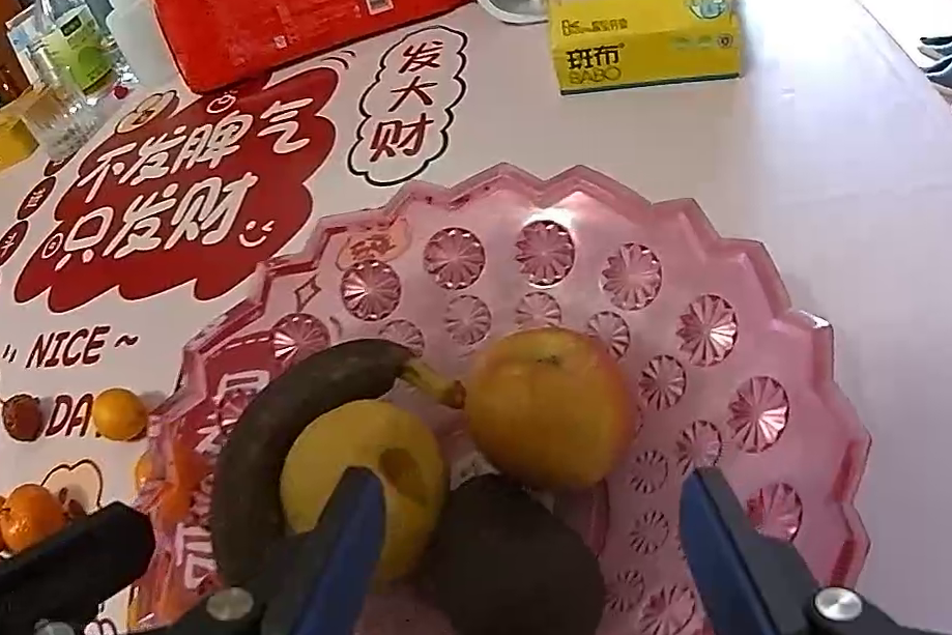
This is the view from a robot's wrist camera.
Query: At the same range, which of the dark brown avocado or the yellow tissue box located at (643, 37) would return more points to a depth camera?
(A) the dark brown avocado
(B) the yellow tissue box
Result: (B)
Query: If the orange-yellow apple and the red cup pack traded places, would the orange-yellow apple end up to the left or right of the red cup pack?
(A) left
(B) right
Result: (A)
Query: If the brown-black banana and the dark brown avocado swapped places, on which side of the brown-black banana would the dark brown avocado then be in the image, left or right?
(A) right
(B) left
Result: (B)
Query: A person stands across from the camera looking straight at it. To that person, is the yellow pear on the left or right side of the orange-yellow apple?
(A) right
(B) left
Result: (A)
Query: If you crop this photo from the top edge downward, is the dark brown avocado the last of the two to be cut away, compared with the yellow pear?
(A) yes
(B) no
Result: (A)
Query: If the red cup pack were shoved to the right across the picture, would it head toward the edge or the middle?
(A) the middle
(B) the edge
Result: (A)
